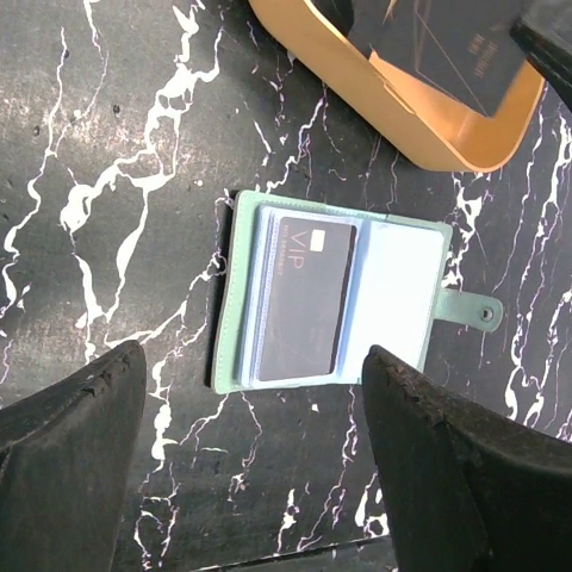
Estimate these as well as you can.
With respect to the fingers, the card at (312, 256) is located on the right.
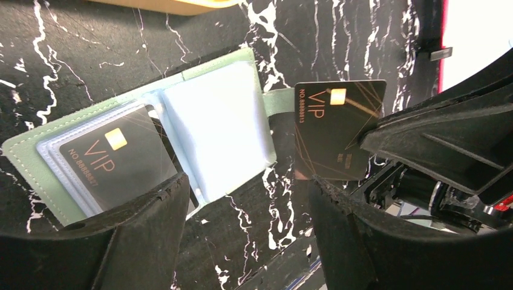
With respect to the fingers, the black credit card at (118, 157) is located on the left.
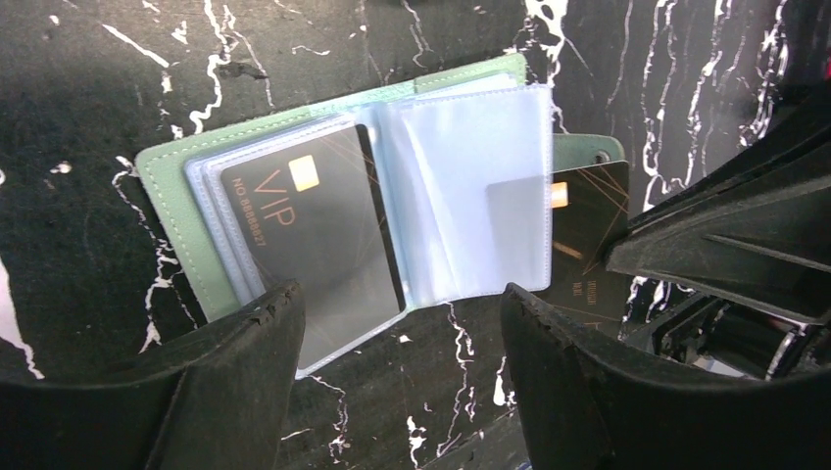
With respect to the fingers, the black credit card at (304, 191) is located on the left.
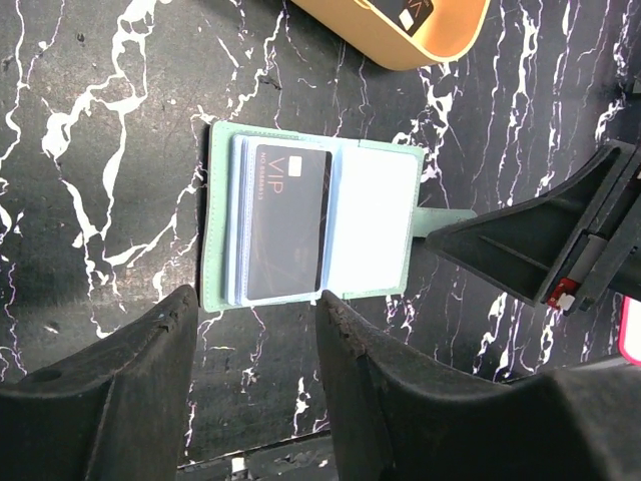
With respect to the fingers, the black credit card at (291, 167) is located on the right.
